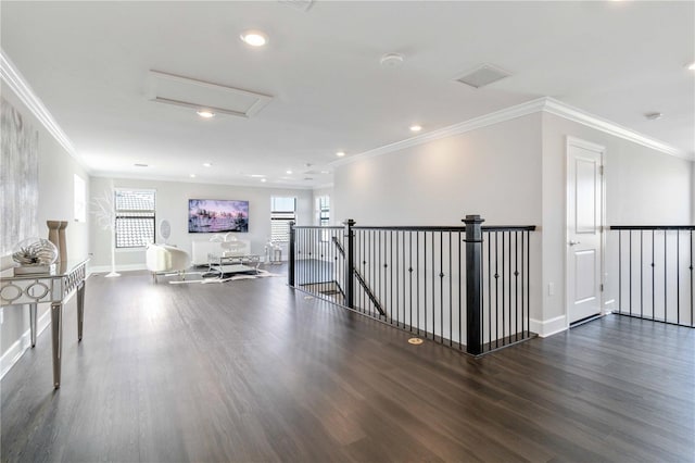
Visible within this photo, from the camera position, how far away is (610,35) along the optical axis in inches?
89.0

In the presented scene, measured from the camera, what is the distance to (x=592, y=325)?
150 inches

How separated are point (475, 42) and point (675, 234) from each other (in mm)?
5364

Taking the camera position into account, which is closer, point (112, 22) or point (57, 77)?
point (112, 22)

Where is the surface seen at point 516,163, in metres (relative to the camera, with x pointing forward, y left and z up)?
(3.74, -1.85, 0.74)

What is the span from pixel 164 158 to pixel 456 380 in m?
6.52

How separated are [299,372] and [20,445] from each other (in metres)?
1.54

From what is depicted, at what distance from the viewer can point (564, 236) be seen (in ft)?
12.1

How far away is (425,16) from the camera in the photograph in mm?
2092

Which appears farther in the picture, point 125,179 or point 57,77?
point 125,179

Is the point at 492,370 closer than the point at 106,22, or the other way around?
the point at 106,22

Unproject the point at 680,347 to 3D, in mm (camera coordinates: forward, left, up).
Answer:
(3084, -3004, -1044)

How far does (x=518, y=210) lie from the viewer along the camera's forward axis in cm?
374

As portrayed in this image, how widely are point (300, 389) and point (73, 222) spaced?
577 centimetres

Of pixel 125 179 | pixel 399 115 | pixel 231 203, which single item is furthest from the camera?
pixel 231 203

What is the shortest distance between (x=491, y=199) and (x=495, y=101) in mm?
1107

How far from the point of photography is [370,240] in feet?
19.9

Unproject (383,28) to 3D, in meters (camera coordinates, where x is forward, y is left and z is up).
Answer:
(2.22, -0.24, 1.31)

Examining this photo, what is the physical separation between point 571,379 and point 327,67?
9.84 feet

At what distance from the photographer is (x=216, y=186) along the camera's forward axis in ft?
33.4

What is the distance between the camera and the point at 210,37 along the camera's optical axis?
7.58 ft

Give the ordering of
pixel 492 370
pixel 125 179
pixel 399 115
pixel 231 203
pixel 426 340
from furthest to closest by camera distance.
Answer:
pixel 231 203, pixel 125 179, pixel 399 115, pixel 426 340, pixel 492 370

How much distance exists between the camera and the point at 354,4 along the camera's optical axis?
1969mm
